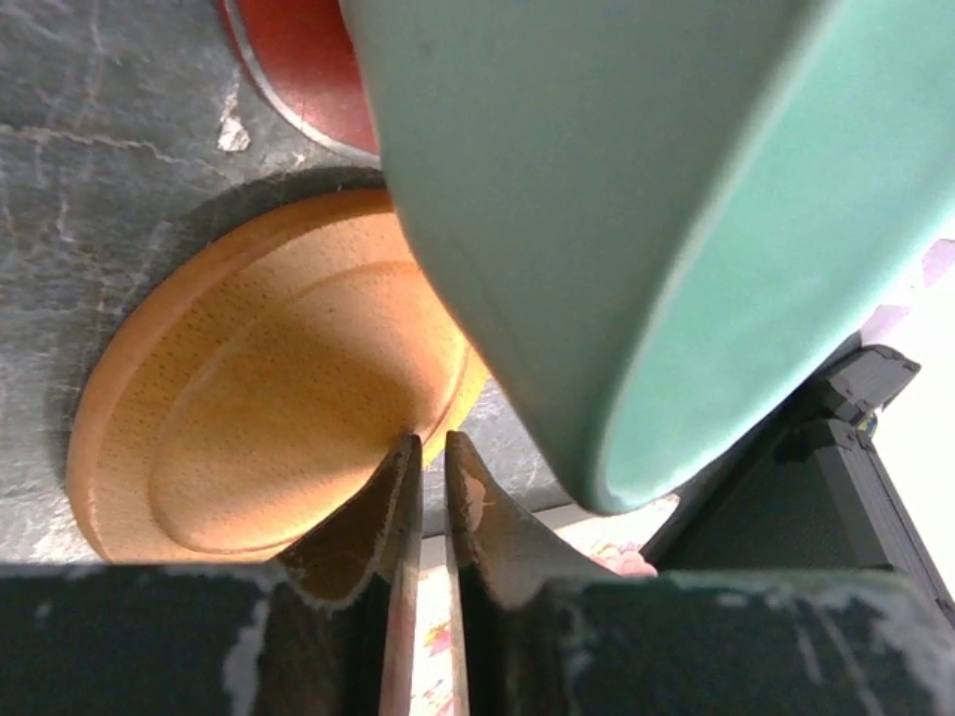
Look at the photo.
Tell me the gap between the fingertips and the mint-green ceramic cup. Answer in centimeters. 11.0
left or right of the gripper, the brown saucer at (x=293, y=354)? left
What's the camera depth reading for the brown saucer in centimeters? 10.5
